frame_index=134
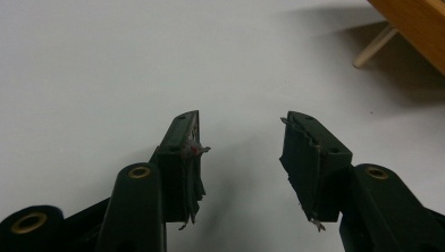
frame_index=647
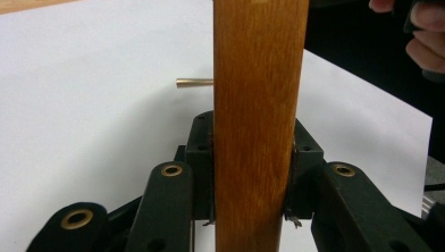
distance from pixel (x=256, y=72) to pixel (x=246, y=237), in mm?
54mm
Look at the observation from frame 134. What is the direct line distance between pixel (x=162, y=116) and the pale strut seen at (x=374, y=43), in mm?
159mm
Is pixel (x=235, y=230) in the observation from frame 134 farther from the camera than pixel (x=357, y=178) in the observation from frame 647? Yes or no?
yes
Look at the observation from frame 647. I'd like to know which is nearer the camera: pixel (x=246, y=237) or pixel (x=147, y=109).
pixel (x=246, y=237)
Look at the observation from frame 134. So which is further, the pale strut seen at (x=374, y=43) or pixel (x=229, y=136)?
the pale strut seen at (x=374, y=43)
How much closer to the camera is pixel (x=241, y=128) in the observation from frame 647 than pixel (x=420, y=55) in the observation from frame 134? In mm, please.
134mm
